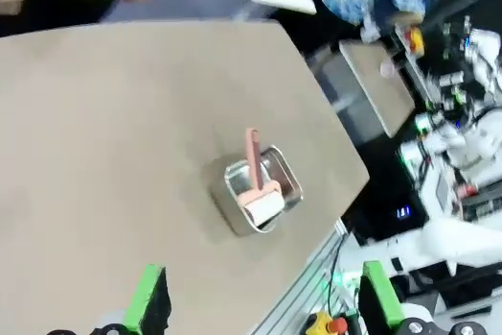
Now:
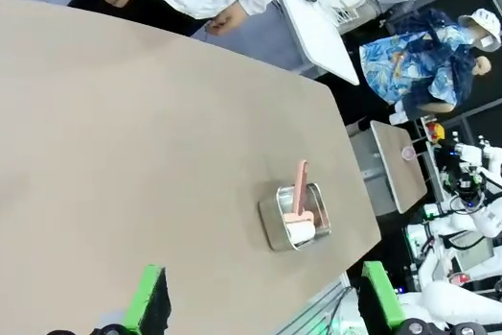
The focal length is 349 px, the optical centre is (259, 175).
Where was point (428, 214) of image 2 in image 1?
[420, 129]
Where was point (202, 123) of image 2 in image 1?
[125, 118]
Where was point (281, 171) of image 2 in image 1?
[232, 143]
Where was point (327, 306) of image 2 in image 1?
[325, 260]
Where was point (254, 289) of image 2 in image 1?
[225, 286]
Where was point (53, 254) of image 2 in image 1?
out of view
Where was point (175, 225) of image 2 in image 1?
[115, 248]
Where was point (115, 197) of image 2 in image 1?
[40, 242]
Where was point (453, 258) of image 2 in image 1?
[455, 169]
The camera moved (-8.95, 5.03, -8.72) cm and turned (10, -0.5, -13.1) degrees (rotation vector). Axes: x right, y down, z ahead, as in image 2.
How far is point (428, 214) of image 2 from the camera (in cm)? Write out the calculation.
In image 1: (420, 129)
Lens distortion: too large to triangulate
Depth by eye: about 256.0 cm
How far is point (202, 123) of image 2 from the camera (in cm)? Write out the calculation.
In image 1: (125, 118)
Lens distortion: too large to triangulate
Depth by eye: about 61.9 cm
